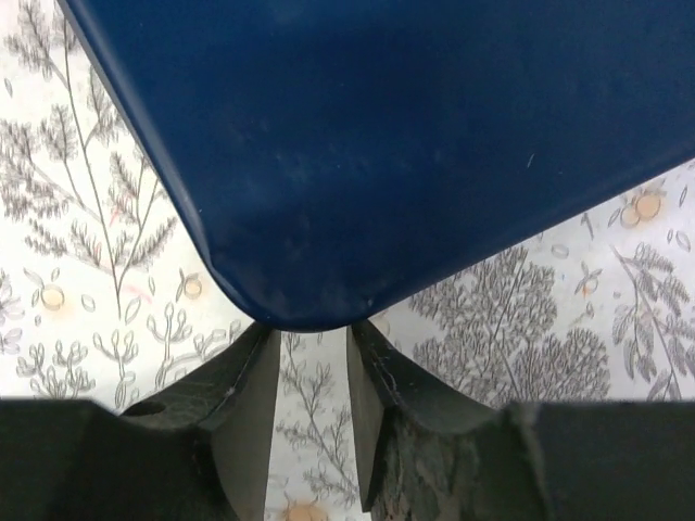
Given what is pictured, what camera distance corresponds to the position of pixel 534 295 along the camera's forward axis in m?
0.194

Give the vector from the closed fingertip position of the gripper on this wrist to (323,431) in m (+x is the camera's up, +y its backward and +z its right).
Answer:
(-0.052, -0.049, 0.001)

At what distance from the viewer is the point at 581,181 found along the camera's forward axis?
0.384ft

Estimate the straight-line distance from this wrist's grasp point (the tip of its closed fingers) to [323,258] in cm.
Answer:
4.3

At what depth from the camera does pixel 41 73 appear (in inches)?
6.17

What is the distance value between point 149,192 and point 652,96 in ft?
0.511

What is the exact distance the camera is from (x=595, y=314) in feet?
0.652

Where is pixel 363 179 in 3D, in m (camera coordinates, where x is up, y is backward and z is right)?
(0.019, -0.109, 0.003)

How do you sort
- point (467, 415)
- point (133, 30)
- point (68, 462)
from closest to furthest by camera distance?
point (68, 462)
point (467, 415)
point (133, 30)

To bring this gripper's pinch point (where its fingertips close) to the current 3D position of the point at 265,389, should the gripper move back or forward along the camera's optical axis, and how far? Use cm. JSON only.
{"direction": "back", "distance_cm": 3.9}

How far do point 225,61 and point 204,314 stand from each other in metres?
0.107

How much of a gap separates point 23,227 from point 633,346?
0.816 feet

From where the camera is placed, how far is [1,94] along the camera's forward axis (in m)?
0.157

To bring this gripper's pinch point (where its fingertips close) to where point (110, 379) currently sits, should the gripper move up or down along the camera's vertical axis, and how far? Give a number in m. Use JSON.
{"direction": "down", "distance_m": 0.028}

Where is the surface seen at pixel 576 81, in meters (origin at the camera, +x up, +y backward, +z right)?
(0.041, -0.113, 0.053)

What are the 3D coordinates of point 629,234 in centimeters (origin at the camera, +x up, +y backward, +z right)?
(1.0, -19.3, 11.1)

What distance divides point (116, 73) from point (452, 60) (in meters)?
0.075

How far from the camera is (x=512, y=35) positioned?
109mm

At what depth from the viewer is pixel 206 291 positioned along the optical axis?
0.590 ft

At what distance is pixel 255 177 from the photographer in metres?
0.106

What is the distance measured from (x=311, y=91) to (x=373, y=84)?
0.014 metres

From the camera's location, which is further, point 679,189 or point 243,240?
point 679,189

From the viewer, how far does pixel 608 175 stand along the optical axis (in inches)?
4.65

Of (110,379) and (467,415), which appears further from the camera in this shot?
(110,379)

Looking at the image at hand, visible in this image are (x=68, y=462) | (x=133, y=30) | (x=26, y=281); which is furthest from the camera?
(x=26, y=281)

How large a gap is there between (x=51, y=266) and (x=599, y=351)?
0.224 m

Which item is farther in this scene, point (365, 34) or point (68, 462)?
point (365, 34)
